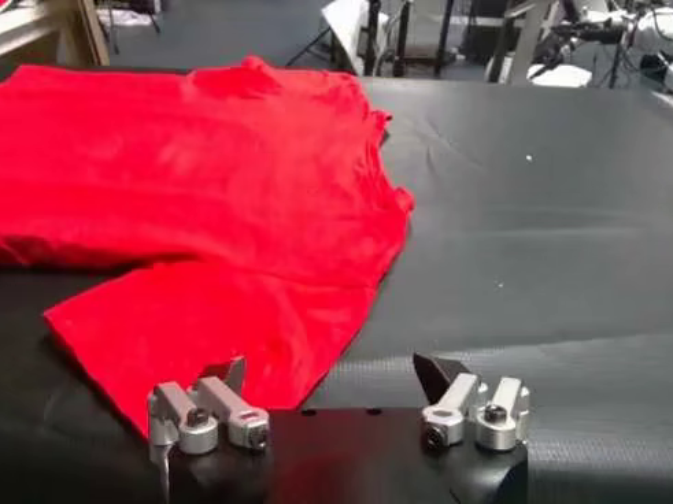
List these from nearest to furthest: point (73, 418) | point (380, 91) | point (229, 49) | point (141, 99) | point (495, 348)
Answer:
point (73, 418) → point (495, 348) → point (141, 99) → point (380, 91) → point (229, 49)

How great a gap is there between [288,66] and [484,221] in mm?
3302

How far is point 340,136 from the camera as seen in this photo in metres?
0.484

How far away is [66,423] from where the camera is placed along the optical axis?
21.0 cm

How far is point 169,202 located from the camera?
360 millimetres

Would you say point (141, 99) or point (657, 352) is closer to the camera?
point (657, 352)

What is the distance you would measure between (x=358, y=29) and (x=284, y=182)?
3.061 m

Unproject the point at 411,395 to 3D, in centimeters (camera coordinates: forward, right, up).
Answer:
(24.5, 4.1, -7.8)

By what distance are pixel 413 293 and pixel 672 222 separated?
274 millimetres

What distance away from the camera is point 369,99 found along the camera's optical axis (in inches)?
23.51

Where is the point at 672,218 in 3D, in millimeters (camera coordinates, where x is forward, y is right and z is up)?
(421, 302, 30)

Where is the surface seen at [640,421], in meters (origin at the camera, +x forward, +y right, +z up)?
(0.247, 0.162, -0.090)

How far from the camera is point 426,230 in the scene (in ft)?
1.219

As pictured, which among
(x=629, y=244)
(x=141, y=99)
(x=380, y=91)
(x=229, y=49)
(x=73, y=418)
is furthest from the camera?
(x=229, y=49)

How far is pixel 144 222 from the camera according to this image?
0.334m

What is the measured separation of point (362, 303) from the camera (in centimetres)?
28.9

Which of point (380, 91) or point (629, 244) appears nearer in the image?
point (629, 244)

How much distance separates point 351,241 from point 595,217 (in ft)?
0.764

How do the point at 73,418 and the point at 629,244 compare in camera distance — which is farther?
the point at 629,244

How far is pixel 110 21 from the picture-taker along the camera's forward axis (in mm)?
3719

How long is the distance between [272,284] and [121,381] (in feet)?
0.346

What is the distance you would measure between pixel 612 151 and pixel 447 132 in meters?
0.187

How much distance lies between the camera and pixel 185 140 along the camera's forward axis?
450 millimetres
